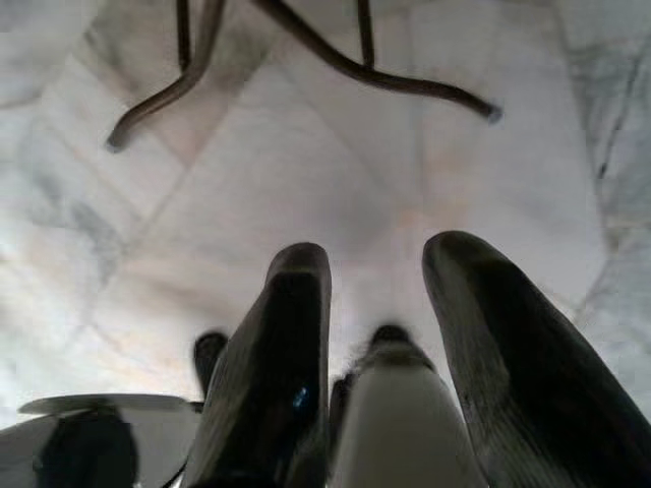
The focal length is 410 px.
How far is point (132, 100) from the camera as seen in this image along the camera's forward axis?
0.70 m

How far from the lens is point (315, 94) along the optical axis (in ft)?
2.20

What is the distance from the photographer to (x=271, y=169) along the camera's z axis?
66.4 centimetres

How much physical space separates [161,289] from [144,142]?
0.817 ft

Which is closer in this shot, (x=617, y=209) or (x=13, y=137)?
(x=617, y=209)

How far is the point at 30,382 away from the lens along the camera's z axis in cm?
66.3

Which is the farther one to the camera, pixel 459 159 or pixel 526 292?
pixel 459 159

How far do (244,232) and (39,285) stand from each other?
0.36 m

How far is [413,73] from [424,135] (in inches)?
4.16

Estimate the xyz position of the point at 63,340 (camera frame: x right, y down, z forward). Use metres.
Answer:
(-0.432, 0.167, 0.665)

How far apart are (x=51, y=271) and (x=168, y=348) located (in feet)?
0.79

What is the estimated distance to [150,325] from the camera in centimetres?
65.5

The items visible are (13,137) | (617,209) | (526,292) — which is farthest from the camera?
(13,137)

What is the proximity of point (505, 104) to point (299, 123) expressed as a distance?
0.33m

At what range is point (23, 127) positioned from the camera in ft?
2.35

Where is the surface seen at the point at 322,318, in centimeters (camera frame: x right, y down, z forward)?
(-0.1, 1.4, 7.2)

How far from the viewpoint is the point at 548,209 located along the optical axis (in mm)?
636

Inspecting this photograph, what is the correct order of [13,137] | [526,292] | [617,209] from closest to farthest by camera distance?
[526,292], [617,209], [13,137]

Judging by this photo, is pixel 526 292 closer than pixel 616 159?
Yes

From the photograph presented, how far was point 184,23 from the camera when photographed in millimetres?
699

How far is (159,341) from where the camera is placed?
0.65m

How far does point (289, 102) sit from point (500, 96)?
34.2cm

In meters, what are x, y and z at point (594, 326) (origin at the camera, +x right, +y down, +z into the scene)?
(0.403, 0.135, 0.617)
